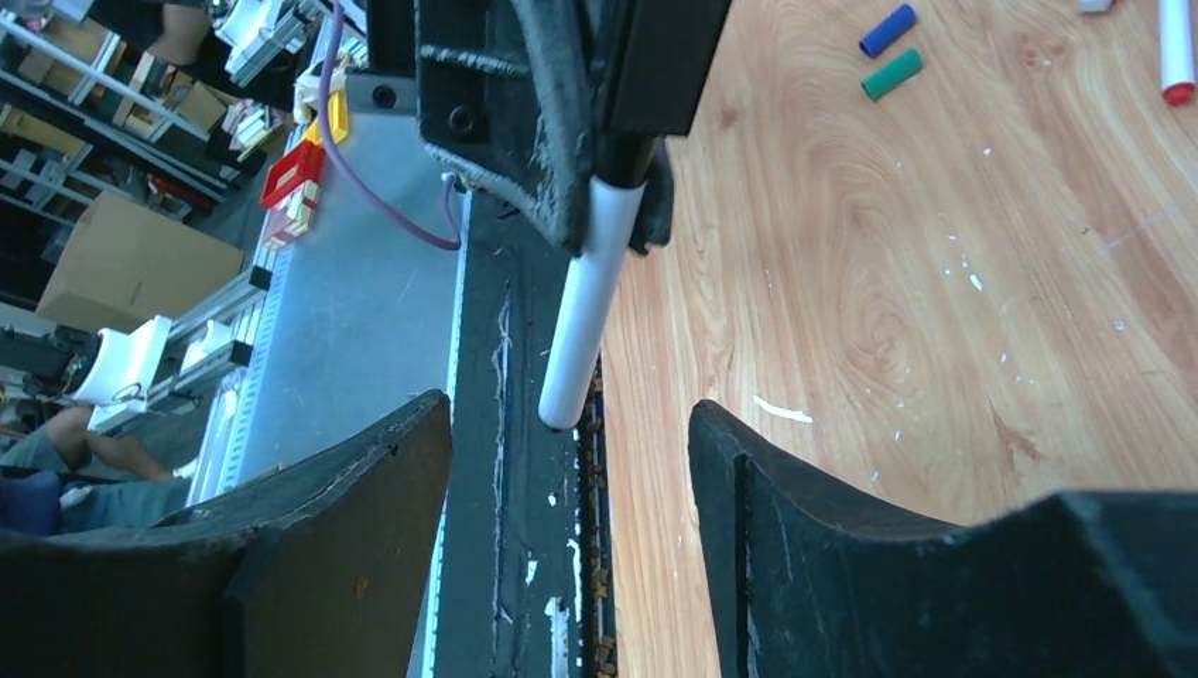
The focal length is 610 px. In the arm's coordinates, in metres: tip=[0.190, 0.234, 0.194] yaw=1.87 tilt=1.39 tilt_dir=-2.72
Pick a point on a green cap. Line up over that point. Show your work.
Green cap: at (904, 67)
Spot straight below the gripper: (805, 524)
Error right in the picture ≈ 0.097 m
Error up in the picture ≈ 0.234 m
Picture right, in the arm's axes = (cos(yaw), sin(yaw)) = (cos(1.87), sin(1.87)) = (-0.295, 0.956)
Picture up, in the arm's axes = (-sin(yaw), cos(yaw)) = (-0.956, -0.295)
Move = error right × picture right + error up × picture up = 0.097 × (-0.295, 0.956) + 0.234 × (-0.956, -0.295) = (-0.252, 0.024) m
Target = tip + move = (0.190, 0.234) + (-0.252, 0.024) = (-0.062, 0.258) m
Distance to move = √((-0.252)² + 0.024²) = 0.253 m
Lined up before the move (within 0.02 m)? 0.253 ≥ 0.02, so no
